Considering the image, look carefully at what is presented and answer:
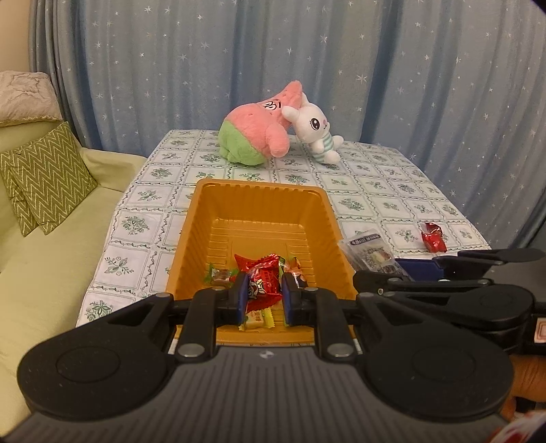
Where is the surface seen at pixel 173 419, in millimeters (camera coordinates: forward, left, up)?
(36, 18, -41)

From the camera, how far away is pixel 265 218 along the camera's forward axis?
43.4cm

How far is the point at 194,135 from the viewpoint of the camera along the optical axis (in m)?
0.711

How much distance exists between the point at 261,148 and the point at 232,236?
0.721ft

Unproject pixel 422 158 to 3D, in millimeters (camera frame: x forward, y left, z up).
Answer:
(884, -644, 235)

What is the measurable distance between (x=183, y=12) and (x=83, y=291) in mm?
1001

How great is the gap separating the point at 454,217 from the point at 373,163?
0.939 feet

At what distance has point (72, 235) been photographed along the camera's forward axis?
0.766m

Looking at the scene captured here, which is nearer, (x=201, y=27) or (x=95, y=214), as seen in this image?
(x=201, y=27)

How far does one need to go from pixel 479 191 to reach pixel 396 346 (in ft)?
4.354

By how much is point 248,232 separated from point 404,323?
350mm

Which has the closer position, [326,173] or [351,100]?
[326,173]

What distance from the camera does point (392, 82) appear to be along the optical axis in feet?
2.379

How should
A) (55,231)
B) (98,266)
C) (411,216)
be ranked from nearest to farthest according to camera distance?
(98,266)
(411,216)
(55,231)

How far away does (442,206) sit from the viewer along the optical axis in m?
0.543

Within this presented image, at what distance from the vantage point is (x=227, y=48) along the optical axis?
0.760 meters

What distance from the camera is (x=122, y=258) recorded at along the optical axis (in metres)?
0.334

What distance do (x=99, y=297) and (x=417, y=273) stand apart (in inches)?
14.54

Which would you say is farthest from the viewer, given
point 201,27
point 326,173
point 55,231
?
point 55,231

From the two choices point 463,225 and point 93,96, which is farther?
point 93,96

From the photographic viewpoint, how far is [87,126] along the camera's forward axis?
99.3cm

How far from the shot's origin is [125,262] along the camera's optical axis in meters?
0.330

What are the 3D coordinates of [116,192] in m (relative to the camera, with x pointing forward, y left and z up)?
(1.002, 0.674, 0.103)
